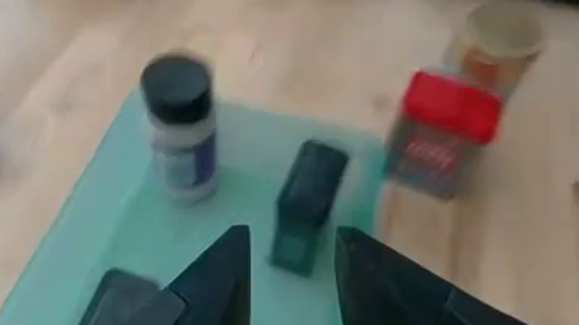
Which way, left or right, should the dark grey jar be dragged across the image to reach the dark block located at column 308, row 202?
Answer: right
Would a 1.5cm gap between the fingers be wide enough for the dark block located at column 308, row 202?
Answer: no
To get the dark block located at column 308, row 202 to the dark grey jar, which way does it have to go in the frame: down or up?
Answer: up
